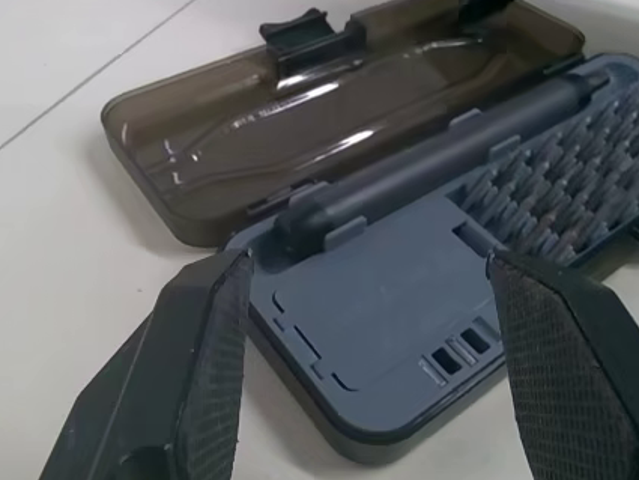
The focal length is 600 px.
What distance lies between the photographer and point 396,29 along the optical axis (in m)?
0.29

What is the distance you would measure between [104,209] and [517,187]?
0.15 metres

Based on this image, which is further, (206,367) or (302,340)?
(302,340)

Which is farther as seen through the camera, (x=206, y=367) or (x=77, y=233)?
(x=77, y=233)

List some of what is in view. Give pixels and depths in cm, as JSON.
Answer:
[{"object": "black clasp", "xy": [310, 32], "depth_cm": 27.7}]

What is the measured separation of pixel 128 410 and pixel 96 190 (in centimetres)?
18.0

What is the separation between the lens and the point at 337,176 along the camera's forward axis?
0.22 meters

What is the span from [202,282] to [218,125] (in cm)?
16.9

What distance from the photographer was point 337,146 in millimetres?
234

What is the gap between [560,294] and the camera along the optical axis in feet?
0.26

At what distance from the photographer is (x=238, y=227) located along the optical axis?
0.20m

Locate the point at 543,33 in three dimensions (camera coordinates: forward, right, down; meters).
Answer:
(0.280, 0.107, -0.098)

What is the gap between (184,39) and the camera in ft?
0.99

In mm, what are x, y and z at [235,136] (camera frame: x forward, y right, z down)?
(235, -33, -41)

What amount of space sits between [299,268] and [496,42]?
0.587 ft

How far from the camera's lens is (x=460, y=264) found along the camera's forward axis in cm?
17.8

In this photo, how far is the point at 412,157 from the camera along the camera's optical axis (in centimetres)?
20.0

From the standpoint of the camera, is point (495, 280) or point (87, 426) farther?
point (495, 280)
